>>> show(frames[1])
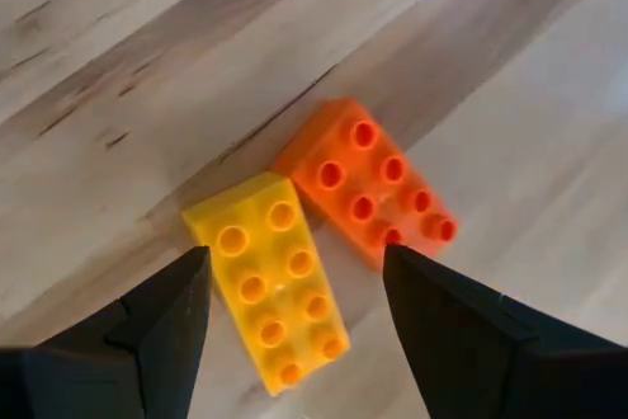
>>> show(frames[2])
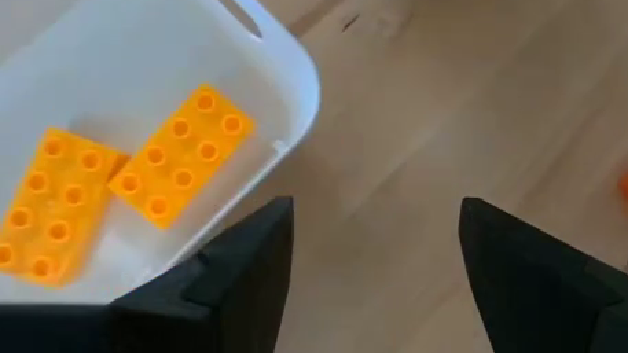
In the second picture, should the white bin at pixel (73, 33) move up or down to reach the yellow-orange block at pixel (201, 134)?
down

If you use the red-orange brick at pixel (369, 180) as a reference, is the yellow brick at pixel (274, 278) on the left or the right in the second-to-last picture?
left

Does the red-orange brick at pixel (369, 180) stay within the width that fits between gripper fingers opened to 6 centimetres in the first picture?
yes

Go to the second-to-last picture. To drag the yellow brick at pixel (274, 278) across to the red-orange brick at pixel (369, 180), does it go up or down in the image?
up

